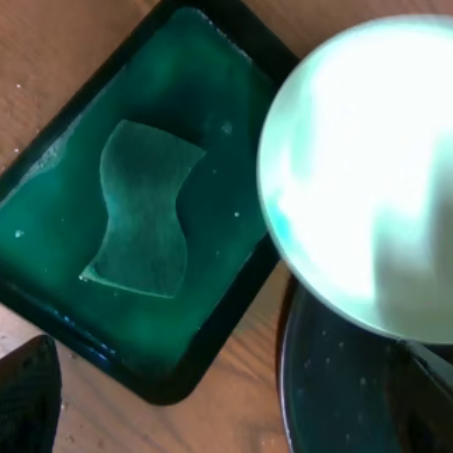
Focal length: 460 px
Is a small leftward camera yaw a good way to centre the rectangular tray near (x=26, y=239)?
Yes
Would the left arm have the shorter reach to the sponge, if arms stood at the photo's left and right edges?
Yes
